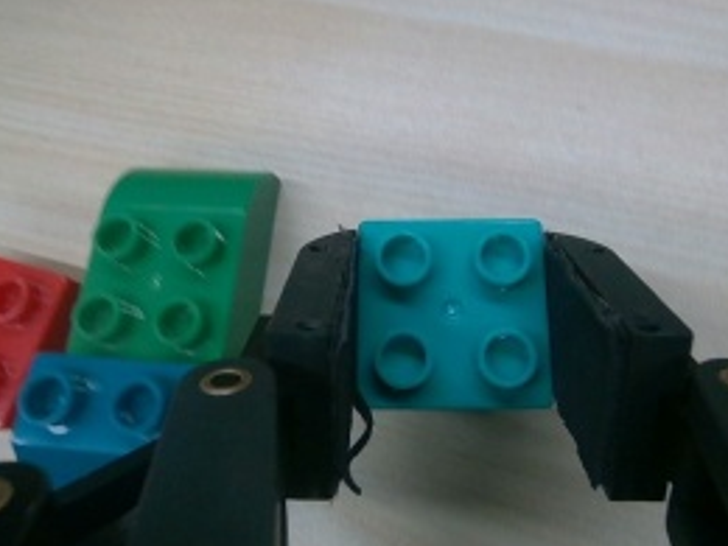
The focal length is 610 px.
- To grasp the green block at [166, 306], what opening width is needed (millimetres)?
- Approx. 34 millimetres.
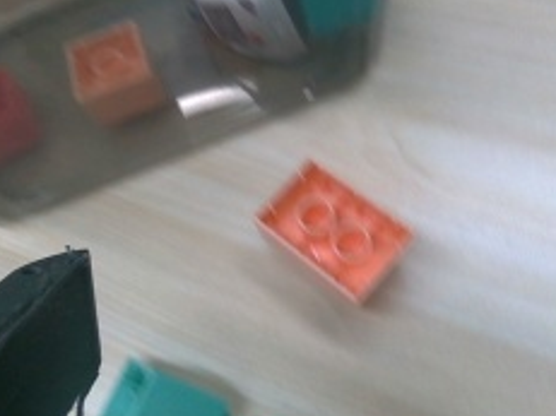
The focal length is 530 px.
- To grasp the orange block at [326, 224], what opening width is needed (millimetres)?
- Approx. 30 millimetres.
